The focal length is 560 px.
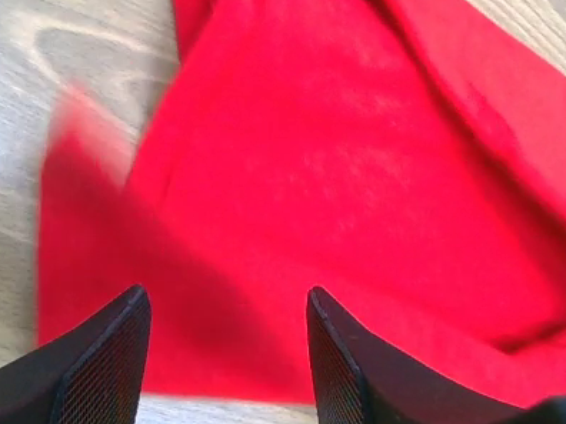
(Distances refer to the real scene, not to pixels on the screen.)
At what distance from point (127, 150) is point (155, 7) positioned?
53mm

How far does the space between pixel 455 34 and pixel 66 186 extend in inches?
7.61

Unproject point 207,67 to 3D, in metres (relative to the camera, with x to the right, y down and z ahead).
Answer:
(-0.028, -0.053, 0.206)

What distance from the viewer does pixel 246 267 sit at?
0.676ft

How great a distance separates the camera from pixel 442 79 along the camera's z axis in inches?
10.29

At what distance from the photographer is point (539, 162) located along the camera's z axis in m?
0.29

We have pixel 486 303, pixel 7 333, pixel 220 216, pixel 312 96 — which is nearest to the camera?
pixel 7 333

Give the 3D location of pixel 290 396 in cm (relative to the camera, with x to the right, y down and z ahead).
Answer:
(0.3, 7.6, 23.0)

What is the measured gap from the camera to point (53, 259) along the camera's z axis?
0.595 ft

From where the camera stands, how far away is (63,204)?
0.601ft

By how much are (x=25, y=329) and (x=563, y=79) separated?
309mm

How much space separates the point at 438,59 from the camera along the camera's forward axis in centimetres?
26.0

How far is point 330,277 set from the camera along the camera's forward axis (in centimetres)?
23.3

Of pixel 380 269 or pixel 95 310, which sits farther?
pixel 380 269

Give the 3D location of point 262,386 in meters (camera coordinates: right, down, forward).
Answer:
(-0.008, 0.069, 0.218)

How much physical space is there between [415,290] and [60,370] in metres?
0.20

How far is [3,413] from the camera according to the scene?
0.07 m

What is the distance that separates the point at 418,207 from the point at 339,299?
0.205ft

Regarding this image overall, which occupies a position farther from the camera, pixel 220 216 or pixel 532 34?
pixel 532 34

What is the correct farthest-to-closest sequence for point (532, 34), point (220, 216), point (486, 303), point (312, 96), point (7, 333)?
point (532, 34), point (486, 303), point (312, 96), point (220, 216), point (7, 333)

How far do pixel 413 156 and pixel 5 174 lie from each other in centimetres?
17.4

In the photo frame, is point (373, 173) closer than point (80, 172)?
No

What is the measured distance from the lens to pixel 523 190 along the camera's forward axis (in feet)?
0.96
